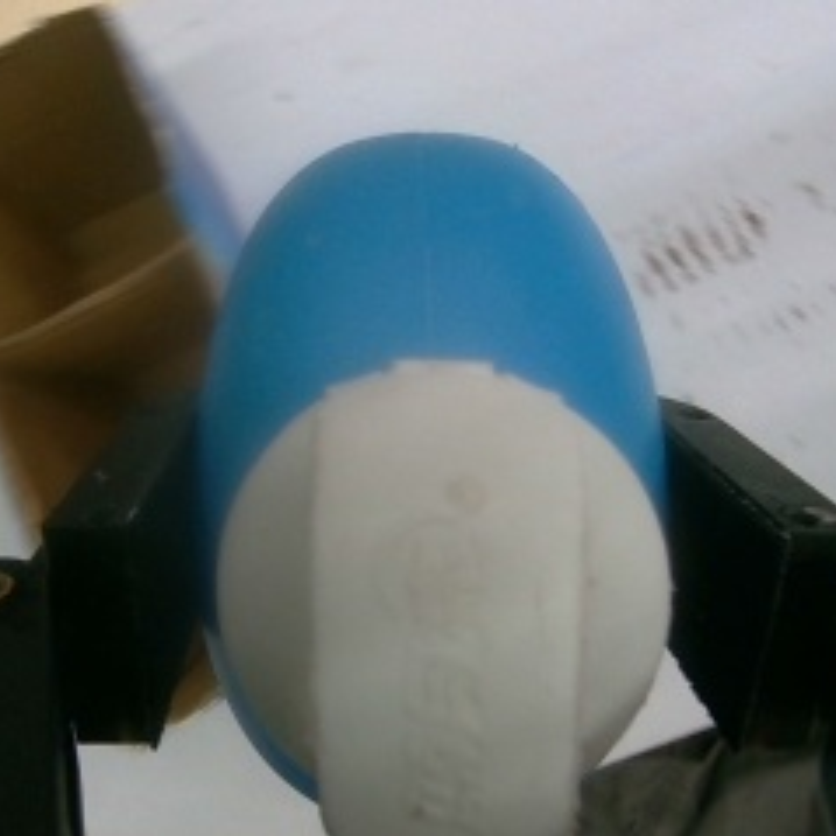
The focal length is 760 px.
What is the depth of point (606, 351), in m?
0.082
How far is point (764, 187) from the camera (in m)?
0.406
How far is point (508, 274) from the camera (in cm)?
7.9
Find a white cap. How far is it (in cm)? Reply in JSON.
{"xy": [445, 582], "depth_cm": 5.8}
